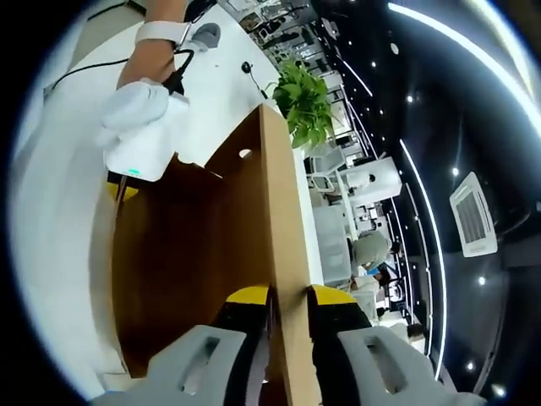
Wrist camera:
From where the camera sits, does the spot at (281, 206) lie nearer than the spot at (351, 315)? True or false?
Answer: False
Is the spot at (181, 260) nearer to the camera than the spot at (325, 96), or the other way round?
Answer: Comparing the spot at (325, 96) with the spot at (181, 260), the nearer to the camera is the spot at (181, 260).
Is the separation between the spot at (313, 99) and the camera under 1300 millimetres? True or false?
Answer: True
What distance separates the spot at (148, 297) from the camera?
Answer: The picture puts the spot at (148, 297) at a depth of 185 millimetres.
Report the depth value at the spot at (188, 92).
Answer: The camera is separated from the spot at (188, 92) by 371 millimetres.
